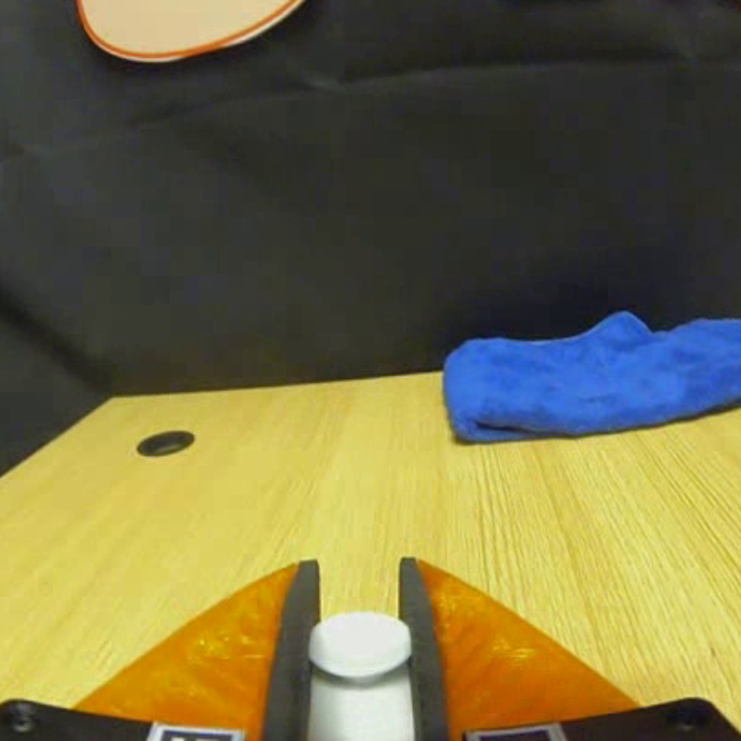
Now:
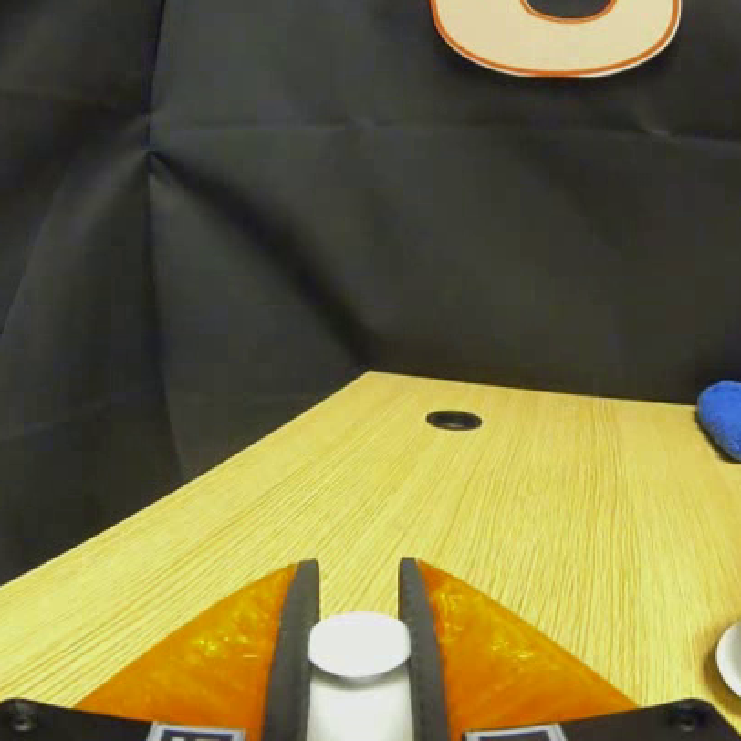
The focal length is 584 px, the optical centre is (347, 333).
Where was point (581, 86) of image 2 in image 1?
[236, 54]
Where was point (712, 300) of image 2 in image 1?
[431, 257]
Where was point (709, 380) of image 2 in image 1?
[453, 343]
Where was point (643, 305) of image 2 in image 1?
[353, 278]
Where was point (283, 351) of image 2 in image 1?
[23, 394]
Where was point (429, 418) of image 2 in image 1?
[141, 446]
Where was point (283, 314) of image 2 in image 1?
[11, 358]
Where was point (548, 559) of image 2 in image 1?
[179, 610]
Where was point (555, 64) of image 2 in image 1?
[203, 37]
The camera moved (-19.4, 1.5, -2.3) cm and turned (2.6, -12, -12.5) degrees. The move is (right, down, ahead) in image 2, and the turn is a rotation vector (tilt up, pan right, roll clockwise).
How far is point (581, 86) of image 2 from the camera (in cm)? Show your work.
Same point in image 1: (236, 54)
Lens distortion: too large to triangulate
Depth by eye ~ 54.9 cm
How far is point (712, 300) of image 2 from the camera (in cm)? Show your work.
Same point in image 1: (431, 257)
Lens distortion: too large to triangulate
Depth by eye ~ 55.7 cm
